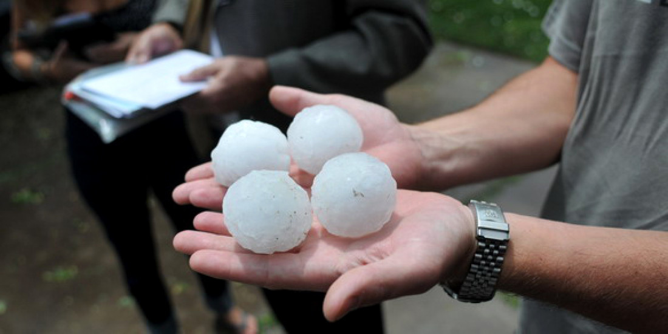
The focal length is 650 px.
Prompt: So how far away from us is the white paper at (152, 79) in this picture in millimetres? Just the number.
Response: 1109

